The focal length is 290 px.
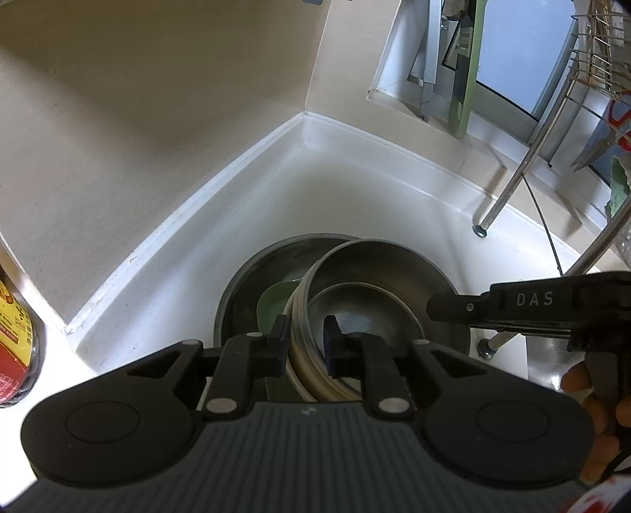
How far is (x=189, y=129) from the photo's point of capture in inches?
8.63

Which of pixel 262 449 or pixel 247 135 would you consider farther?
pixel 247 135

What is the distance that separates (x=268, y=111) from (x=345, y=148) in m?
0.180

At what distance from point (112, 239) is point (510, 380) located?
235mm

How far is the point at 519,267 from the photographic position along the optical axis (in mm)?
429

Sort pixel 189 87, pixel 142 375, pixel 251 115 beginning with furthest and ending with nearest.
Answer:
1. pixel 251 115
2. pixel 189 87
3. pixel 142 375

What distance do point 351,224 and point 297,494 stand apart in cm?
36.5

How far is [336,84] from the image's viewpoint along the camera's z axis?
431 mm

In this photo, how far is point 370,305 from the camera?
0.205 meters

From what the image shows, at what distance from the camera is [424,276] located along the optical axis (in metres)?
0.191

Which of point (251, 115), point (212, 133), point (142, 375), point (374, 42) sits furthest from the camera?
point (374, 42)

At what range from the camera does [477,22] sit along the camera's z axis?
27.6 centimetres

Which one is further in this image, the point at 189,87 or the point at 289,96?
the point at 289,96

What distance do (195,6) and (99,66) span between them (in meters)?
0.085

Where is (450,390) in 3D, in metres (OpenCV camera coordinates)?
(0.036, 0.035, 0.061)

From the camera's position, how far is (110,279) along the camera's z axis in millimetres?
193

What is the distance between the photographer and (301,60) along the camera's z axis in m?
0.364

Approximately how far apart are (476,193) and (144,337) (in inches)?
20.81

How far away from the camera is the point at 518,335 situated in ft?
1.068

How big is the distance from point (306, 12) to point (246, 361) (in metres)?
0.400

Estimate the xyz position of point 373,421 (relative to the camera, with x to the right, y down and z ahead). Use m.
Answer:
(0.014, 0.037, 0.055)

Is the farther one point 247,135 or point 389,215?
point 389,215

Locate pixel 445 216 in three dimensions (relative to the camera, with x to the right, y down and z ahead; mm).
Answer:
(236, -55, 462)
